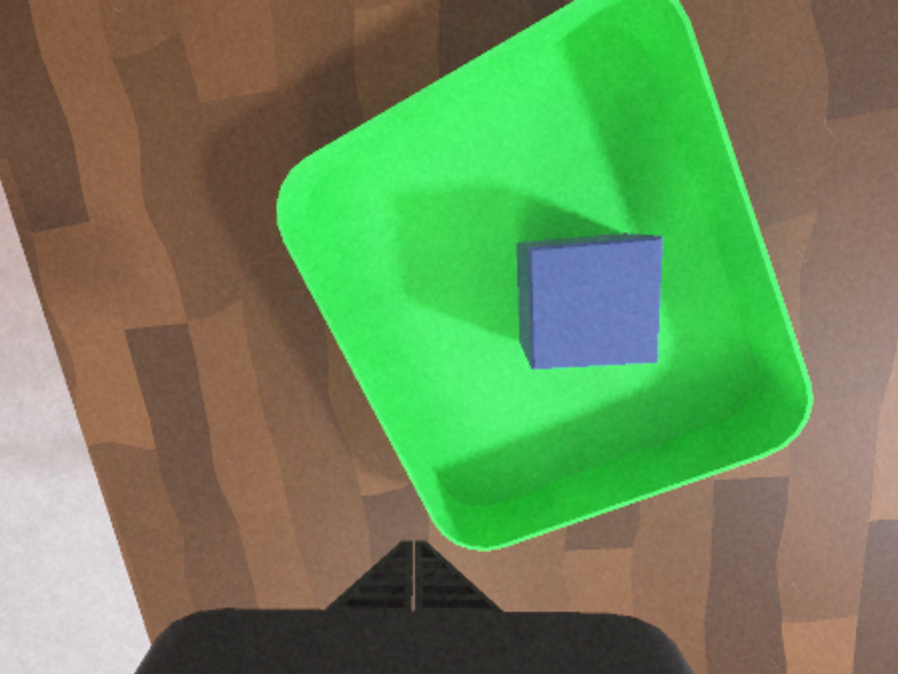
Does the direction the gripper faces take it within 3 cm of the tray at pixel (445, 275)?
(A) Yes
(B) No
(B)

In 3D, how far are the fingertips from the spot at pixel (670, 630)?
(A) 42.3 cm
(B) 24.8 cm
(B)

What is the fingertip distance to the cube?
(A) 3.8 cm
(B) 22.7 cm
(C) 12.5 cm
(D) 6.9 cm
(C)

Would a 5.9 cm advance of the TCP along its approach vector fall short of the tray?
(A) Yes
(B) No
(A)

